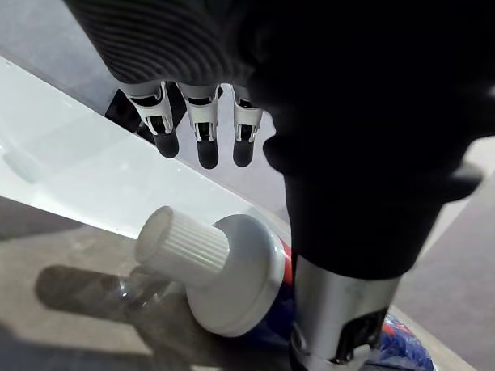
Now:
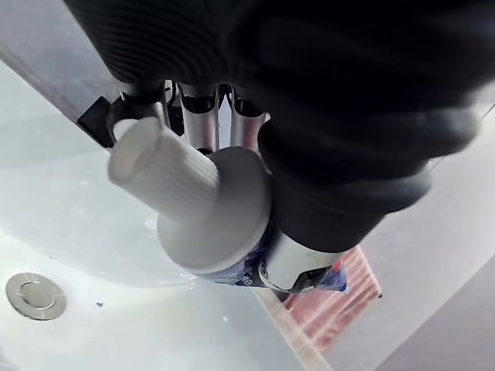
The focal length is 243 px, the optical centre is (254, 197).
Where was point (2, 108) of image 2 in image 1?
[53, 117]
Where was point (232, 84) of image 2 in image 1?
on the gripper
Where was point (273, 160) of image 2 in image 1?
on the gripper
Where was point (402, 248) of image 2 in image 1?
hidden
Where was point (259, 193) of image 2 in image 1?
moved
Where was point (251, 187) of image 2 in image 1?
moved
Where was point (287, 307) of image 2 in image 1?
hidden
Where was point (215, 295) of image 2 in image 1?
hidden
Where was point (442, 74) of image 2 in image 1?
on the gripper
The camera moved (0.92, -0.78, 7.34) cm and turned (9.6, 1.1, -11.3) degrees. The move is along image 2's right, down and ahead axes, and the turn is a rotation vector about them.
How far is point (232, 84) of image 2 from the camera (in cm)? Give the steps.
Match in image 1: it moves with the camera, so can't triangulate
Depth by eye ≈ 6.4 cm
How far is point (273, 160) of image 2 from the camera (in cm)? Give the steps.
Match in image 1: it moves with the camera, so can't triangulate
Depth by eye ≈ 7.1 cm
